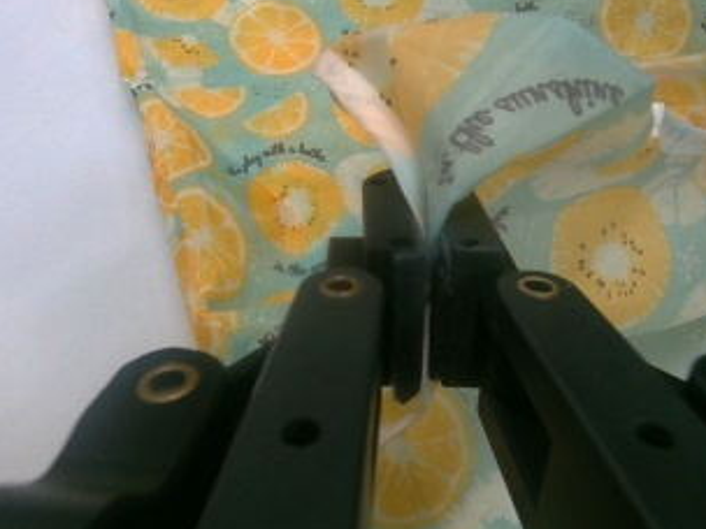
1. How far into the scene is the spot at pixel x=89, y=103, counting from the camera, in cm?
Approximately 24.3 cm
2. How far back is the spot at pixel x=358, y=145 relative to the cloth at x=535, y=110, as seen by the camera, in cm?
Approximately 13.4 cm
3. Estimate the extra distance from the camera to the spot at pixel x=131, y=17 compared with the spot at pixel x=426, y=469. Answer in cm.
Approximately 6.9 cm
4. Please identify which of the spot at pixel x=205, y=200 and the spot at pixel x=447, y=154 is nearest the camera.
The spot at pixel x=447, y=154
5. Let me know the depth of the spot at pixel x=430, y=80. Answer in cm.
Approximately 10.8 cm
